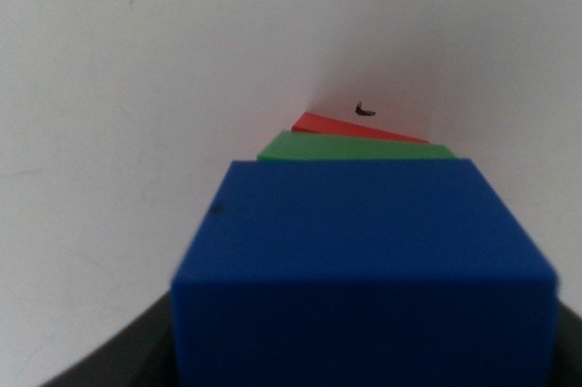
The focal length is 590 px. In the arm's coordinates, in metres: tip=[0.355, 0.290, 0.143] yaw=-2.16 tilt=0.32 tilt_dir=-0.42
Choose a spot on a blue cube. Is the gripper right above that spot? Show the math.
Blue cube: at (359, 258)
Where the gripper would land: (352, 230)
Offset right in the picture ≈ 0.002 m
Offset up in the picture ≈ 0.020 m (measured in the arm's xy plane; from this camera angle, the point appears below the landing spot)
Picture right, in the arm's axes = (cos(yaw), sin(yaw)) = (cos(-2.16), sin(-2.16)) = (-0.556, -0.831)
Picture up, in the arm's axes = (-sin(yaw), cos(yaw)) = (0.831, -0.556)
Move = offset right × picture right + offset up × picture up = 0.002 × (-0.556, -0.831) + 0.020 × (0.831, -0.556) = (0.016, -0.013) m
Goal = tip + move = (0.355, 0.290) + (0.016, -0.013) = (0.371, 0.277) m
Distance to move = √(0.016² + (-0.013)²) = 0.021 m
Lined up (within 0.02 m)? 0.021 ≥ 0.02, so no
